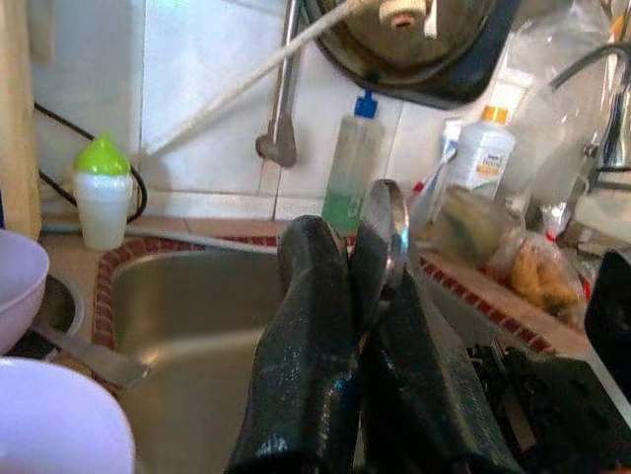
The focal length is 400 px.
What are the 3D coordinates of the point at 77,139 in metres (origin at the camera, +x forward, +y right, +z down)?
(0.439, -0.266, -0.108)

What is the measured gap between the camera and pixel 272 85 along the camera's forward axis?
51.8cm

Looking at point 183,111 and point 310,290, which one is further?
point 183,111

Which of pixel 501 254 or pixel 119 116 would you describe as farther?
pixel 501 254

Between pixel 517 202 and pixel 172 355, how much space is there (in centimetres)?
63.0

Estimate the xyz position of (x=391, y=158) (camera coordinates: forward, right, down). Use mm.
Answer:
(662, 124, -130)

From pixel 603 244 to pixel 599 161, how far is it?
0.28 meters

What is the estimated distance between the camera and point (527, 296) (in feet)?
1.70

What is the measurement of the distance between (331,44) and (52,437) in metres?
0.49

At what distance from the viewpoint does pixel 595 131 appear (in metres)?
0.63

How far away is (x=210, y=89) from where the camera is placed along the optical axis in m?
0.49

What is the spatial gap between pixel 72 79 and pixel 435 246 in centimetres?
50.7

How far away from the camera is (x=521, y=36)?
2.112ft

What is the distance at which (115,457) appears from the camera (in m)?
0.16

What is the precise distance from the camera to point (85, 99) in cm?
43.4

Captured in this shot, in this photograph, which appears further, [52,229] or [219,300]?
[219,300]

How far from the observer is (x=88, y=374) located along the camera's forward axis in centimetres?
24.2
